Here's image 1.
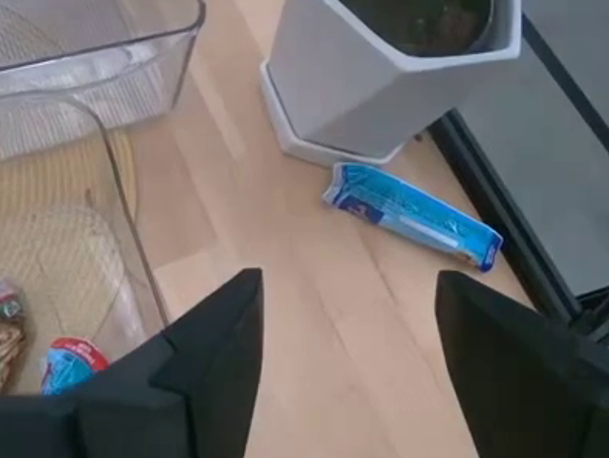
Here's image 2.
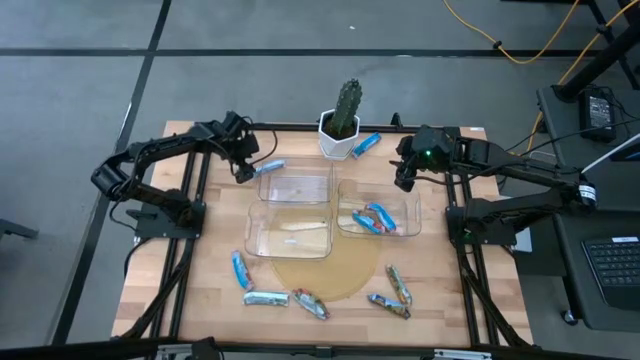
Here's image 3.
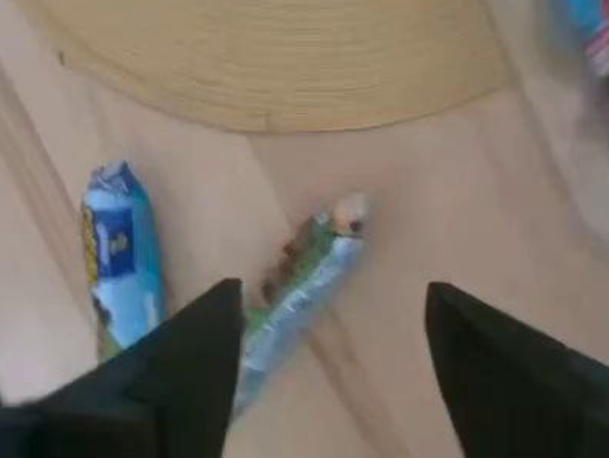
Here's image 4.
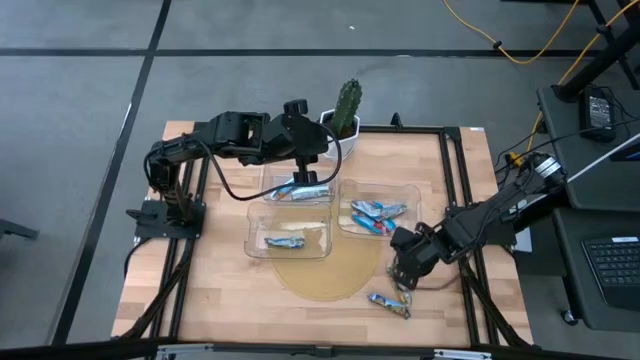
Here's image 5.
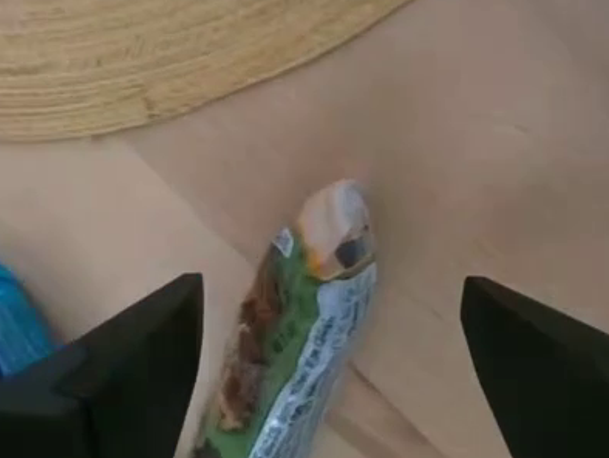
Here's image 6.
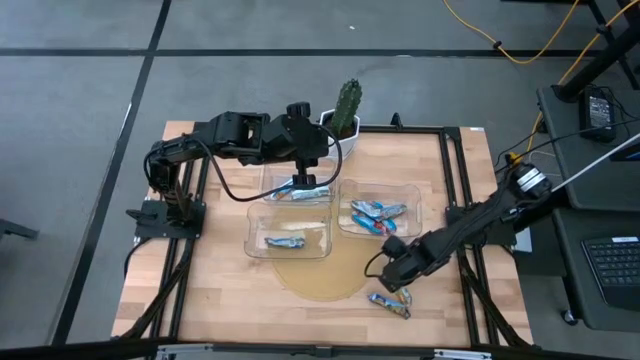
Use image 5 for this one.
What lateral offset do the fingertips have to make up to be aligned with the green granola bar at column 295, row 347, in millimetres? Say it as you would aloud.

Left: ten millimetres

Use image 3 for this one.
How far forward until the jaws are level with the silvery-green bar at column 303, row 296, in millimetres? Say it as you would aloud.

Eighty-four millimetres

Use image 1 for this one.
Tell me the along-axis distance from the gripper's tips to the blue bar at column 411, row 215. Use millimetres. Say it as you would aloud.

Two hundred thirty millimetres

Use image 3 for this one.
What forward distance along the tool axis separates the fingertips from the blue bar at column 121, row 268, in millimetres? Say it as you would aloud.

One hundred one millimetres

